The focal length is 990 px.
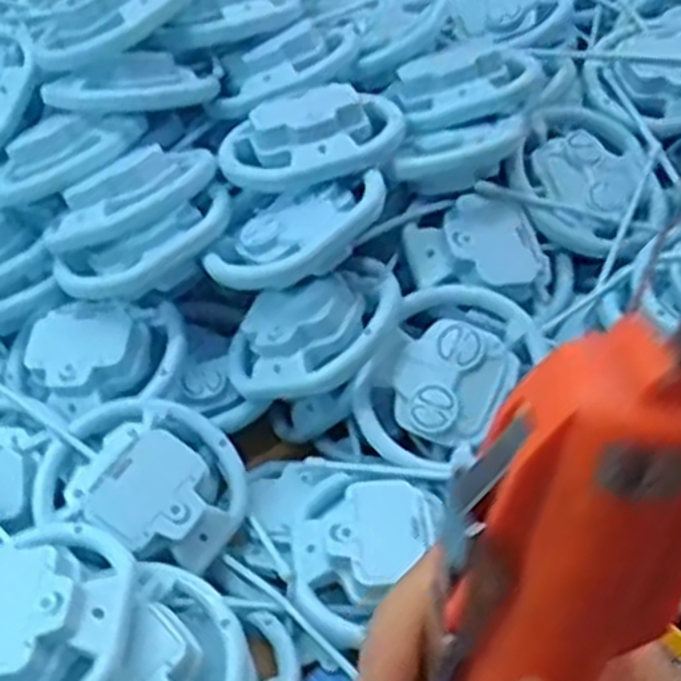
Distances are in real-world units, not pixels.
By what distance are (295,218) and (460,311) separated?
0.341 feet

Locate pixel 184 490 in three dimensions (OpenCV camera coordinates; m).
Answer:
(-0.078, 0.075, 0.493)

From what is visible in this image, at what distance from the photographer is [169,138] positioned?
0.664m

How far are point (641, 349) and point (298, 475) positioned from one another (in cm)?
37.9

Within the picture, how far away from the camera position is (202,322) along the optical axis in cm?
60.8

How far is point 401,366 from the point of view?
1.745 feet

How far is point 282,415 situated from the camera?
0.598 m

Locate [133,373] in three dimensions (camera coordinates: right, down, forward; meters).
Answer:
(-0.114, 0.019, 0.552)

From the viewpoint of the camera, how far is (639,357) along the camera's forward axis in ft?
0.572

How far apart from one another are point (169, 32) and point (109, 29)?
45mm

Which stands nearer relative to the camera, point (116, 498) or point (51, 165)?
point (116, 498)

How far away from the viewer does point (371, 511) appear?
48.5 centimetres

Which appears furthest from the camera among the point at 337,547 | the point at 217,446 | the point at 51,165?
the point at 51,165

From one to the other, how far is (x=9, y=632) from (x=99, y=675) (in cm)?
4.1

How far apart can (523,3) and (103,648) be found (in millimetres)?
508

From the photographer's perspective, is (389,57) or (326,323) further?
(389,57)

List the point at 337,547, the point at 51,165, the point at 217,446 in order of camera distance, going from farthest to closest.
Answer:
the point at 51,165 > the point at 217,446 > the point at 337,547

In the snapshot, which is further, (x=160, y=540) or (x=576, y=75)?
(x=576, y=75)

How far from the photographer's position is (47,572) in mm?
423

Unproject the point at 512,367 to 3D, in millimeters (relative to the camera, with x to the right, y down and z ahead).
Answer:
(92, 15, 528)

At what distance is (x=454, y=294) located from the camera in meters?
0.545

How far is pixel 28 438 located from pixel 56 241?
0.376 feet

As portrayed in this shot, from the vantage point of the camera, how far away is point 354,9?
743mm
